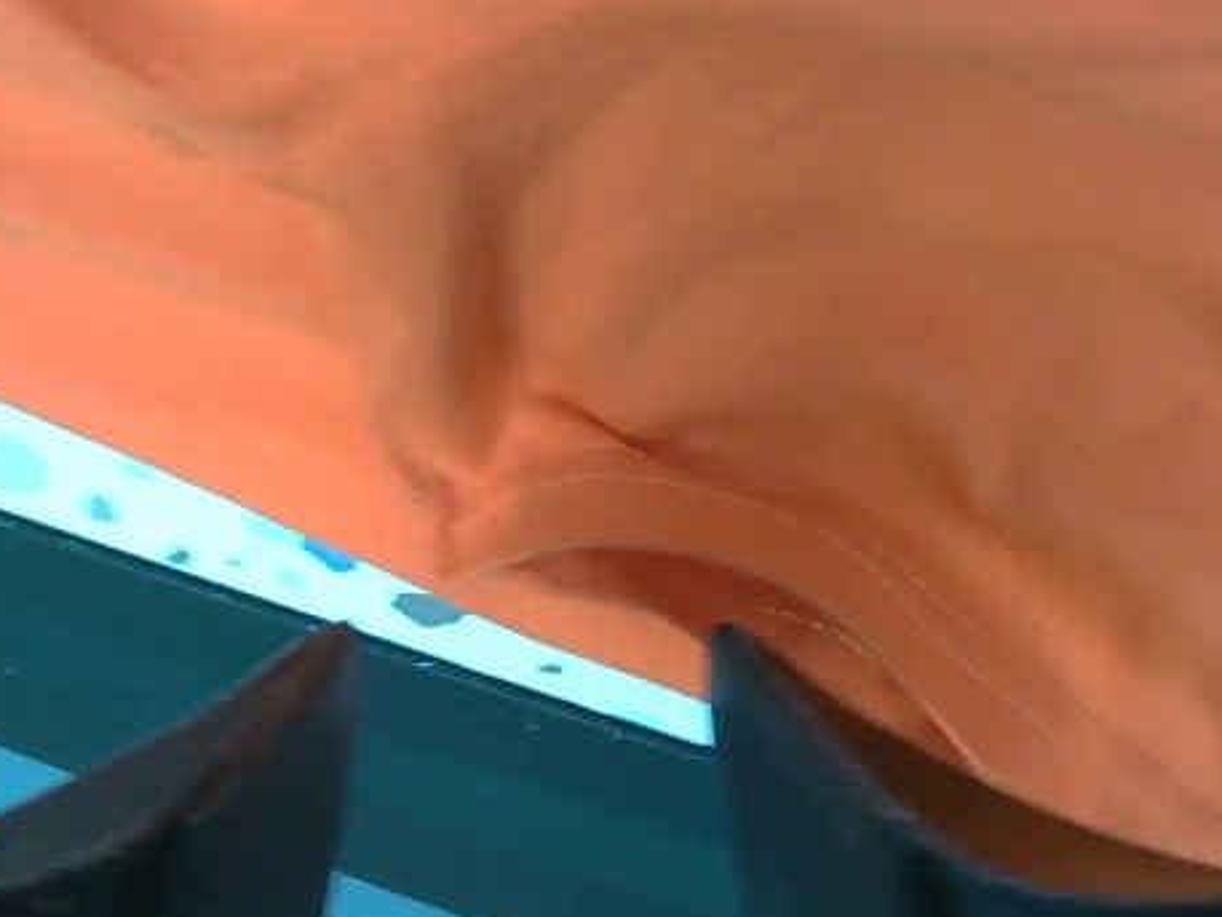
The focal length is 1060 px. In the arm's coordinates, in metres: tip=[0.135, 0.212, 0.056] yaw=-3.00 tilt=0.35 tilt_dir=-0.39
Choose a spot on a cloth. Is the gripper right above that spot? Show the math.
Cloth: at (843, 260)
Spot straight below the gripper: (575, 546)
Error right in the image ≈ 0.032 m
Error up in the image ≈ 0.047 m
Image right, in the arm's axes = (cos(yaw), sin(yaw)) = (cos(-3.00), sin(-3.00)) = (-0.990, -0.141)
Image up, in the arm's axes = (-sin(yaw), cos(yaw)) = (0.141, -0.990)
Move = error right × image right + error up × image up = 0.032 × (-0.990, -0.141) + 0.047 × (0.141, -0.990) = (-0.025, -0.051) m
New position = tip + move = (0.135, 0.212) + (-0.025, -0.051) = (0.110, 0.161) m
Length of the move = √((-0.025)² + (-0.051)²) = 0.057 m
Lined up (within 0.02 m)? 0.057 ≥ 0.02, so no
